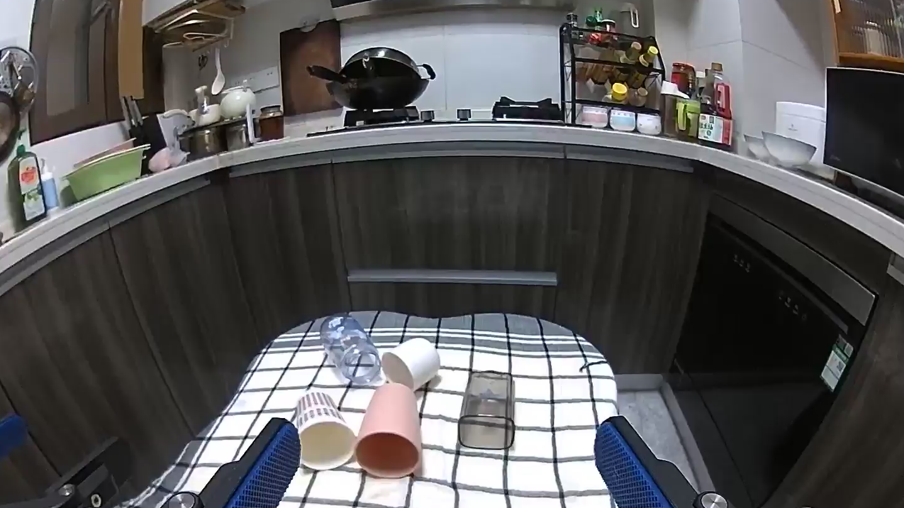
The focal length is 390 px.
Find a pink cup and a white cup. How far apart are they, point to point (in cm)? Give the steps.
Pink cup: at (386, 451), depth: about 42.1 cm
White cup: at (414, 363), depth: about 51.8 cm
Offset across the image: about 9.4 cm
Depth offset = 51.8 - 42.1 = 9.7 cm
Total distance = sqrt(offset across the image^2 + depth offset^2) = sqrt(9.4^2 + 9.7^2) = 13.5 cm
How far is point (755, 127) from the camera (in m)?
0.690
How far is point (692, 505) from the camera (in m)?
0.065
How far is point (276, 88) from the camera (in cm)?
128.9
